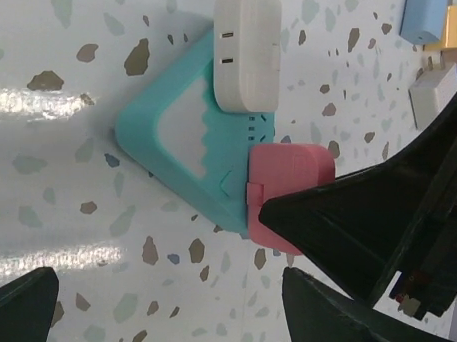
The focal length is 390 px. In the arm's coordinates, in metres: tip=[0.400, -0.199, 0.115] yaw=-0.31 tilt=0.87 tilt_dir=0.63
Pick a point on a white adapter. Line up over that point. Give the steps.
White adapter: pixel (246, 10)
Going straight down, the gripper lands at: (74, 226)
Offset right in the picture: about 0.071 m
Offset up in the picture: about 0.116 m
Picture right, in the arm's axes = (cos(yaw), sin(yaw)) = (cos(-0.31), sin(-0.31)) = (0.952, -0.305)
Picture up, in the arm's axes = (-sin(yaw), cos(yaw)) = (0.305, 0.952)
Move = offset right * picture right + offset up * picture up = 0.071 * (0.952, -0.305) + 0.116 * (0.305, 0.952) = (0.103, 0.089) m
New position = tip + move = (0.400, -0.199) + (0.103, 0.089) = (0.503, -0.110) m
Distance to move = sqrt(0.103^2 + 0.089^2) = 0.136 m
Lined up before moving (within 0.02 m)? 0.136 >= 0.02, so no
